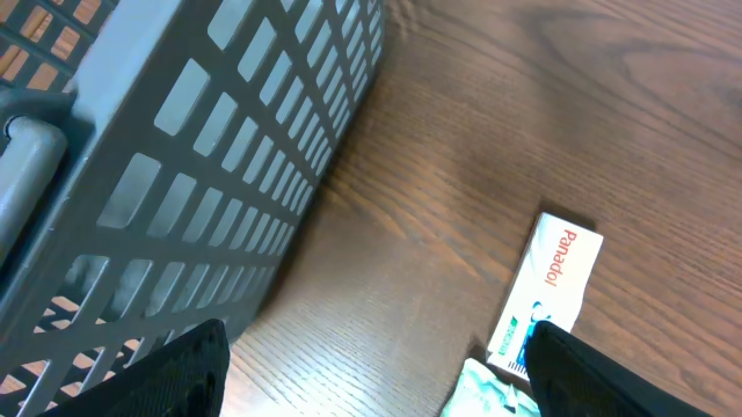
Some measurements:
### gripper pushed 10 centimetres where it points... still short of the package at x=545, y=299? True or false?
true

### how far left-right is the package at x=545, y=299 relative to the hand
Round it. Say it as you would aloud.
right by fourteen centimetres

